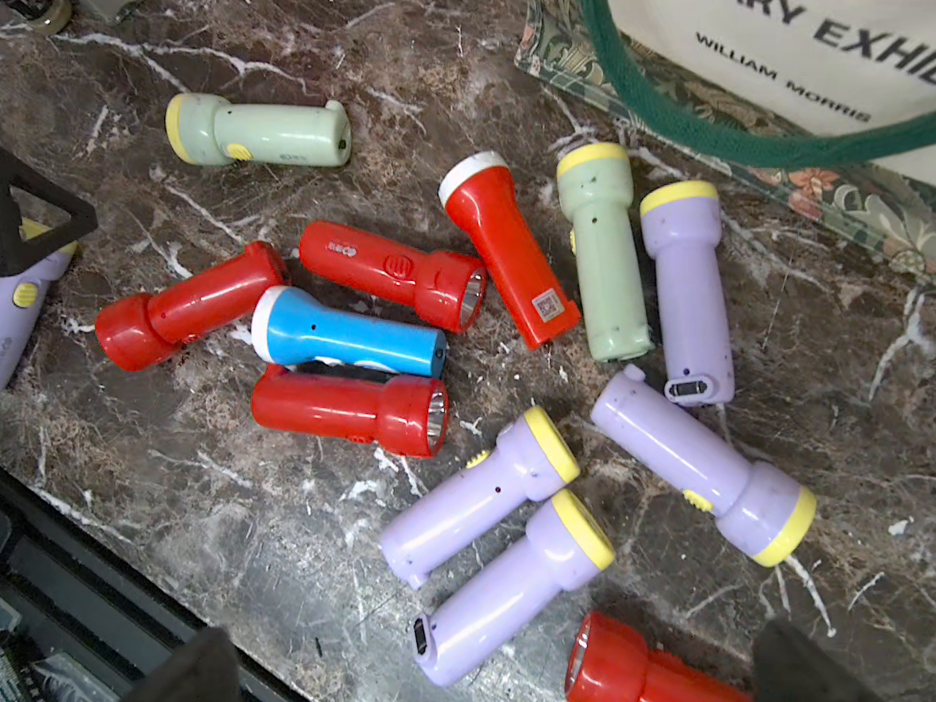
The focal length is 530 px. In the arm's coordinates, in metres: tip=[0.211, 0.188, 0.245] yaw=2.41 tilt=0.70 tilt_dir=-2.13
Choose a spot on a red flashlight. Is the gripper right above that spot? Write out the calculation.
Red flashlight: at (663, 692)
Going straight down, the gripper lands at: (547, 538)
Error right in the picture: about 0.058 m
Error up in the picture: about -0.069 m
Picture right, in the arm's axes = (cos(yaw), sin(yaw)) = (cos(2.41), sin(2.41)) = (-0.744, 0.668)
Picture up, in the arm's axes = (-sin(yaw), cos(yaw)) = (-0.668, -0.744)
Move = error right * picture right + error up * picture up = 0.058 * (-0.744, 0.668) + (-0.069) * (-0.668, -0.744) = (0.003, 0.090) m
Target = tip + move = (0.211, 0.188) + (0.003, 0.090) = (0.214, 0.278) m
Distance to move = sqrt(0.003^2 + 0.090^2) = 0.090 m
Lined up (within 0.02 m)? 0.090 >= 0.02, so no
